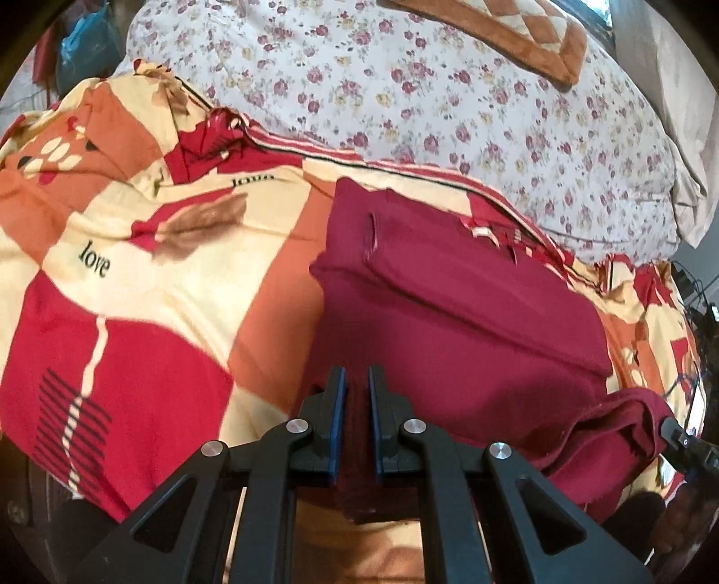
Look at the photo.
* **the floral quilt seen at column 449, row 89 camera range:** 332 millimetres
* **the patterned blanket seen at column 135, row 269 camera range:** 192 millimetres
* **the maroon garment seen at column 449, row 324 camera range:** 228 millimetres
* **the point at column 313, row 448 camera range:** 72 millimetres
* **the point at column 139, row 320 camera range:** 157 millimetres
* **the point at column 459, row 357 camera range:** 213 millimetres
